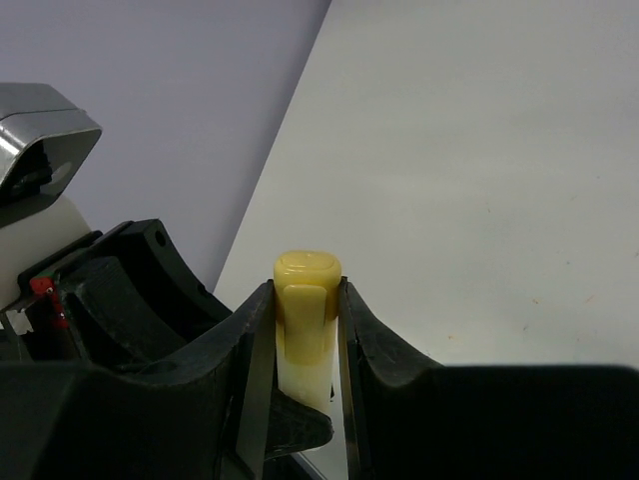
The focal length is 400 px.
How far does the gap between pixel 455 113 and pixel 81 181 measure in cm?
42.9

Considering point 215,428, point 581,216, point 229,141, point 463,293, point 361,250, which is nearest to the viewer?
point 215,428

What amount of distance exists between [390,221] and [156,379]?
332mm

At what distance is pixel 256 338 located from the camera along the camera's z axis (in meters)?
0.10

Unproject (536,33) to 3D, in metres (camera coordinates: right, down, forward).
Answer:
(0.180, -0.175, 0.326)

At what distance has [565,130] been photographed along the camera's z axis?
0.940 feet

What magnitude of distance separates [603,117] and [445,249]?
5.63 inches

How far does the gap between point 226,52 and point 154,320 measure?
1.631 ft

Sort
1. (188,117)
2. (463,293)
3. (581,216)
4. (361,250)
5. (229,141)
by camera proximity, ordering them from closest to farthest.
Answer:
(581,216) < (463,293) < (361,250) < (188,117) < (229,141)

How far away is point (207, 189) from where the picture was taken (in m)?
0.57

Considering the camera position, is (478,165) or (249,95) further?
(249,95)

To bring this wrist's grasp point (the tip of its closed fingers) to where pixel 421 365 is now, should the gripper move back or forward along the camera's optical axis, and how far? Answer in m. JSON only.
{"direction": "back", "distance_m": 0.074}

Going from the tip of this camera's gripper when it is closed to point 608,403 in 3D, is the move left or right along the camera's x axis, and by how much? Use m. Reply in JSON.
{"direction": "right", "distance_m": 0.029}

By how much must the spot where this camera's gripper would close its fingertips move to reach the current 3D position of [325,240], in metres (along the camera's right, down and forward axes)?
(0.010, -0.022, 0.291)

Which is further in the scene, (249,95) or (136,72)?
(249,95)

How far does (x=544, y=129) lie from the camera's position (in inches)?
11.72

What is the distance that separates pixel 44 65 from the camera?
42.4cm

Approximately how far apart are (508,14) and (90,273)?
393mm

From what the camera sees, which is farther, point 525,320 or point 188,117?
point 188,117

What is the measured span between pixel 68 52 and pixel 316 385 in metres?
0.48

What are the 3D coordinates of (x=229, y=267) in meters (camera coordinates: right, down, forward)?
(-0.134, 0.036, 0.574)

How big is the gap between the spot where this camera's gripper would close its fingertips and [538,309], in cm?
19.4

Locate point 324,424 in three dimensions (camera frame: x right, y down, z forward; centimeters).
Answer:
(0.1, 7.7, 16.7)

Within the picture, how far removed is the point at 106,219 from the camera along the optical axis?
495 mm

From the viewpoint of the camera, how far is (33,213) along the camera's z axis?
13.1cm

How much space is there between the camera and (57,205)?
142 mm

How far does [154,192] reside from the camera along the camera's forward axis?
525 mm
